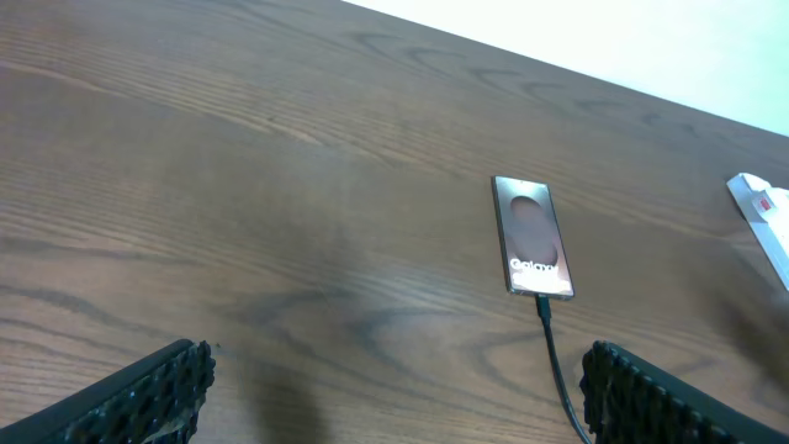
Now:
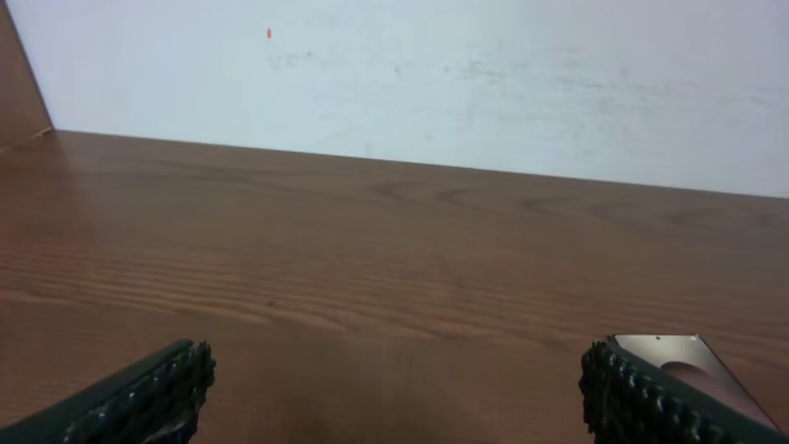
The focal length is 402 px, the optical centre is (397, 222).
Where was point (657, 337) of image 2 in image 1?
[521, 181]
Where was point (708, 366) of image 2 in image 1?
[541, 202]
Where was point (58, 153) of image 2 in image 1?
out of view
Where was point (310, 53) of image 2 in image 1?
out of view
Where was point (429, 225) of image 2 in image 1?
[392, 77]
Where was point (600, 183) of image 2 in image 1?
[542, 63]
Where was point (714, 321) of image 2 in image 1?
[564, 179]
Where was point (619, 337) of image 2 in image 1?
[497, 177]
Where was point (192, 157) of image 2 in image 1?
out of view
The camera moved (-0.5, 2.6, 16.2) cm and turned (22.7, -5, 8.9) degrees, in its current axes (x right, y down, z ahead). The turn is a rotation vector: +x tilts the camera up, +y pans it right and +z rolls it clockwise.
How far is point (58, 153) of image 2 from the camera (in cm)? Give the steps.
Same point in image 1: out of view, so can't triangulate
Estimated depth ≈ 54.5 cm
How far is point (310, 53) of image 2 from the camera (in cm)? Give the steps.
Same point in image 1: out of view, so can't triangulate
Estimated depth ≈ 54.3 cm
